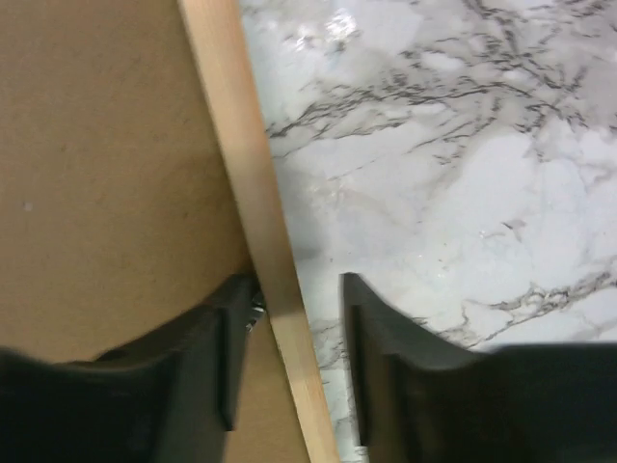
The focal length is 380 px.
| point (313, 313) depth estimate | 183 millimetres |
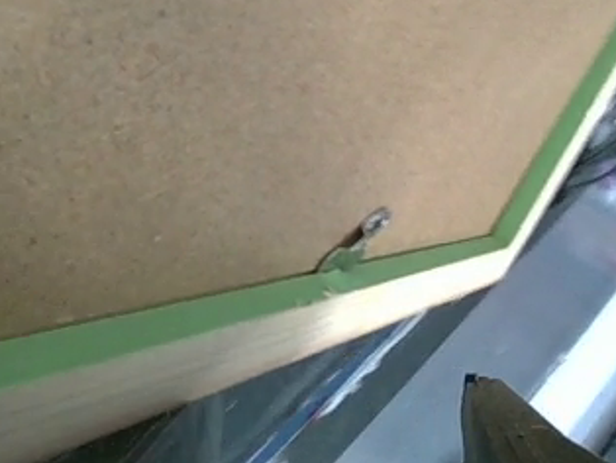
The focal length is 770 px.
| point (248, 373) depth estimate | 147 millimetres |
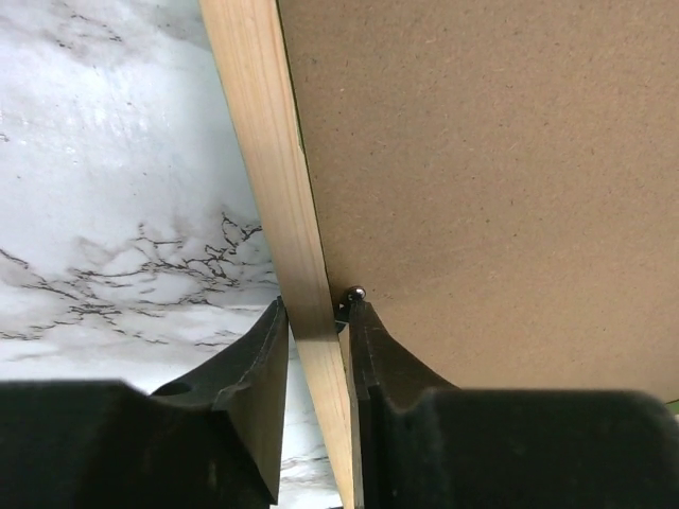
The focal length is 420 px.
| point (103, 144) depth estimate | 110 millimetres |
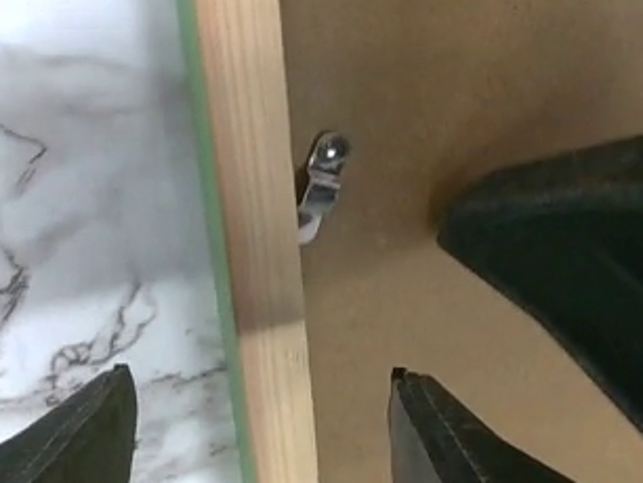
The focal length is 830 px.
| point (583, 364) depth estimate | 156 millimetres |
